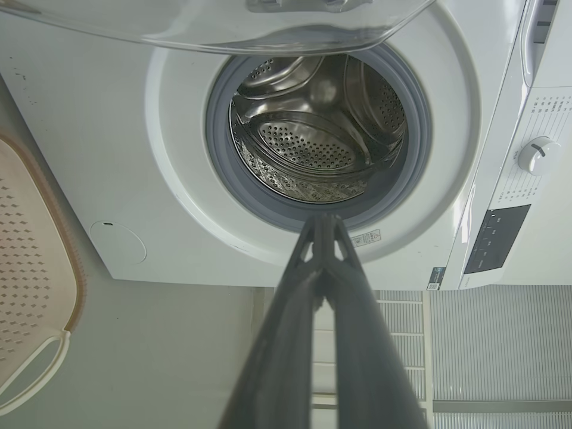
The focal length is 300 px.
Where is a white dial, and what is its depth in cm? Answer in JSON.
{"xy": [541, 152], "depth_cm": 41.7}
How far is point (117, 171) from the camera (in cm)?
47.8
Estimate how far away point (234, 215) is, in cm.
53.4
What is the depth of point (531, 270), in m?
0.621
